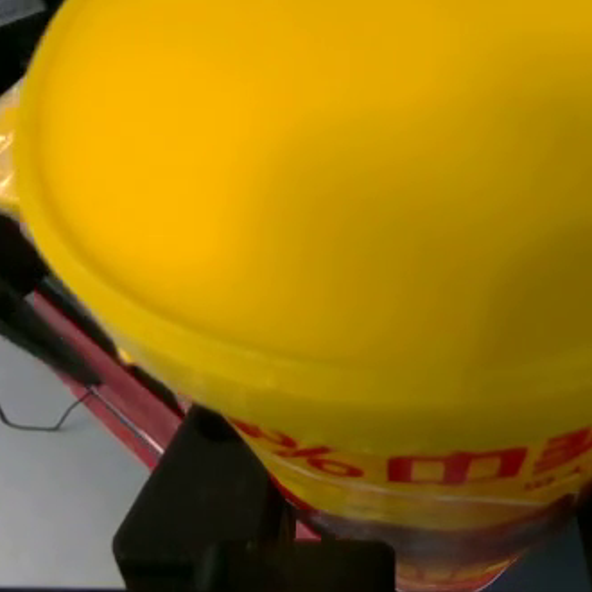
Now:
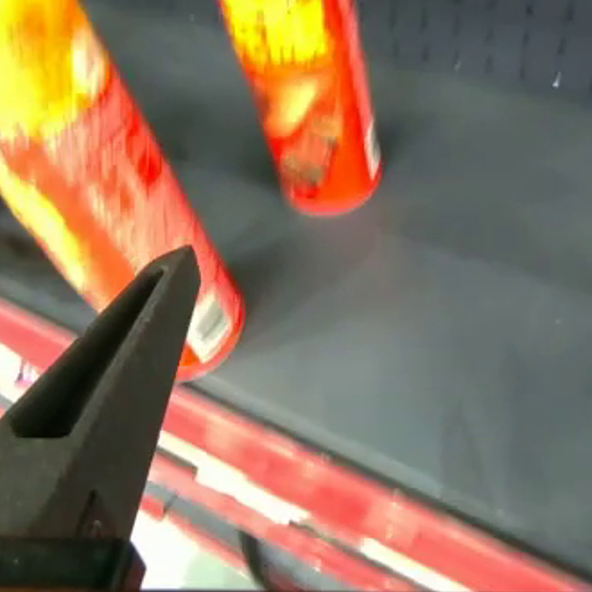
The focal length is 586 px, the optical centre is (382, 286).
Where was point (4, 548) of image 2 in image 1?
on the gripper
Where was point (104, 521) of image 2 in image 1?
on the gripper
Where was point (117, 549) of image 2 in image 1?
on the gripper
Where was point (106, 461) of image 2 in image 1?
on the gripper
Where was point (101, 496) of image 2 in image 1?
on the gripper
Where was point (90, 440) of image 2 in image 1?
on the gripper
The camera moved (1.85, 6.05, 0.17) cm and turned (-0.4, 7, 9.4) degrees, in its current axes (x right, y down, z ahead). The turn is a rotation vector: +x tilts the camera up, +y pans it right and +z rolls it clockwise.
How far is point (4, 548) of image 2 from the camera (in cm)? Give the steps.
Same point in image 1: it moves with the camera, so can't triangulate
Depth ≈ 6.0 cm
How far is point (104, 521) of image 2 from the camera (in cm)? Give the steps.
Same point in image 1: it moves with the camera, so can't triangulate
Depth ≈ 8.0 cm
